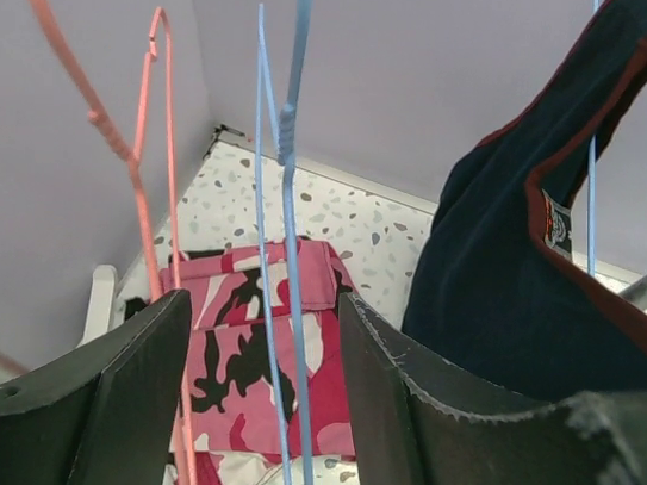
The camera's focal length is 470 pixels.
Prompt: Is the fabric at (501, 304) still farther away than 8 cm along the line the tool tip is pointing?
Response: yes

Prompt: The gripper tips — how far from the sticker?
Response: 26.9 cm

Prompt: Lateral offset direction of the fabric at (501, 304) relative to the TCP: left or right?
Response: right

